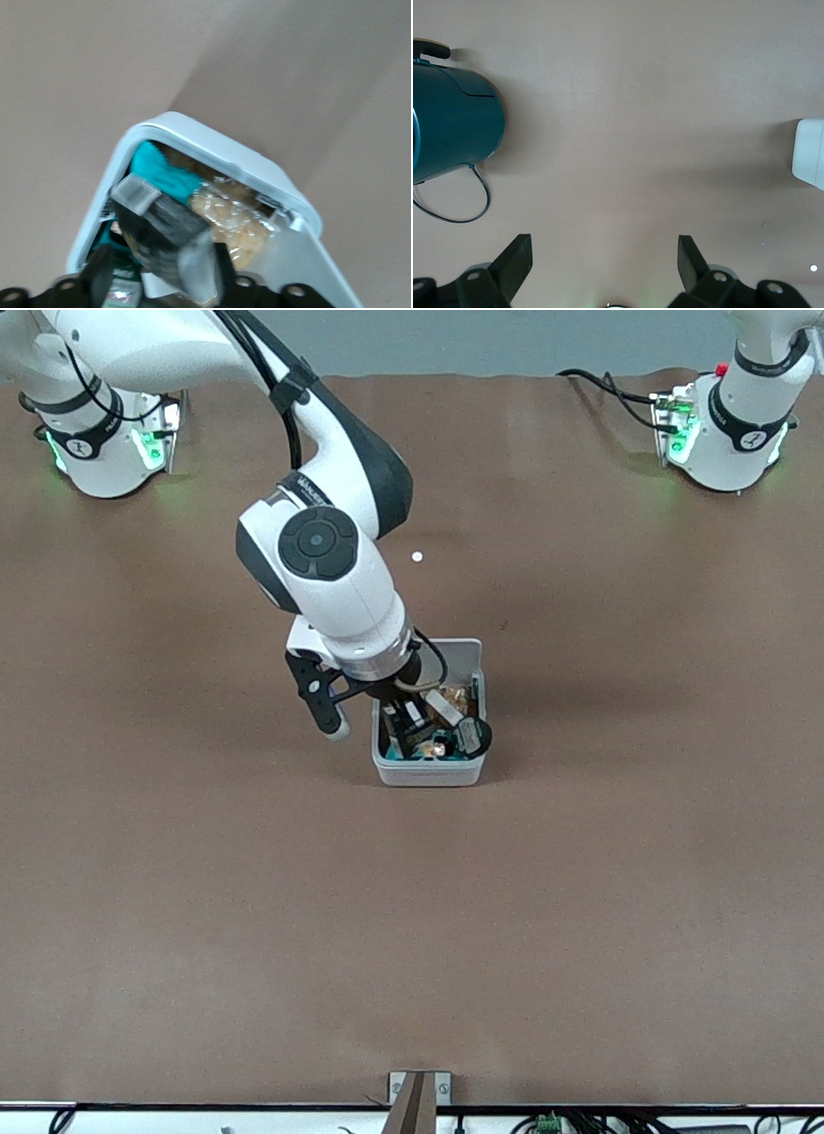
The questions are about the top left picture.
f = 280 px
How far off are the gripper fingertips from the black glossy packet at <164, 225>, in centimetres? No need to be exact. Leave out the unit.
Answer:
2
